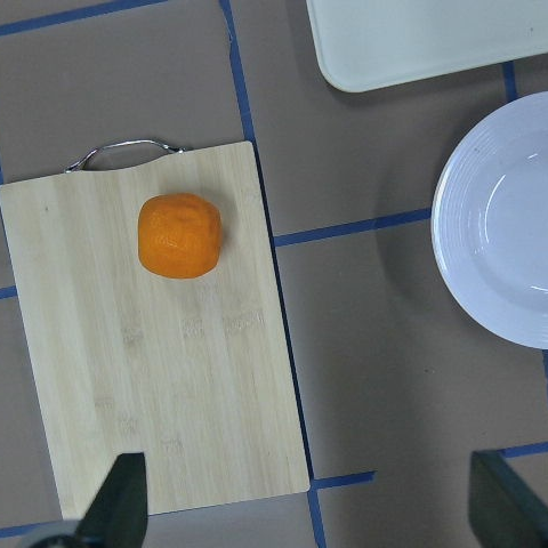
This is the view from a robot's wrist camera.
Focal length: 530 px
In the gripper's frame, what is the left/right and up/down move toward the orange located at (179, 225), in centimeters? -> left 7.9 cm and up 6.8 cm
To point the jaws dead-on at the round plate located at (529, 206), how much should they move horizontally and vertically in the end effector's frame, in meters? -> right 0.229 m and up 0.084 m
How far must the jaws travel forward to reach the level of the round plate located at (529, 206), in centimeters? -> approx. 33.6 cm
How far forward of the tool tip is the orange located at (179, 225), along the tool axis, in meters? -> approx. 0.266 m
